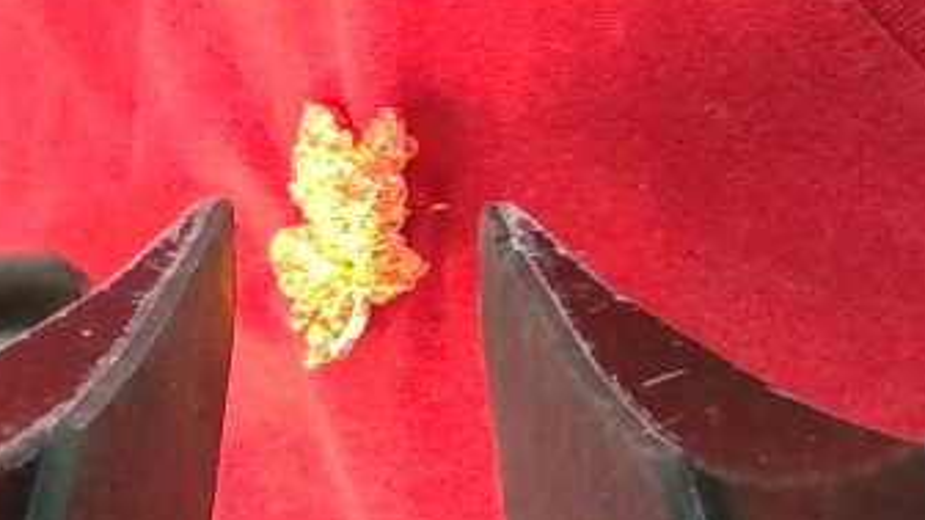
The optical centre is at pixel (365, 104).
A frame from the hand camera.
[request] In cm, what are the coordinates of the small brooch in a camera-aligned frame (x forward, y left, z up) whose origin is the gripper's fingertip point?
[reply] 3.2, 0.2, -1.0
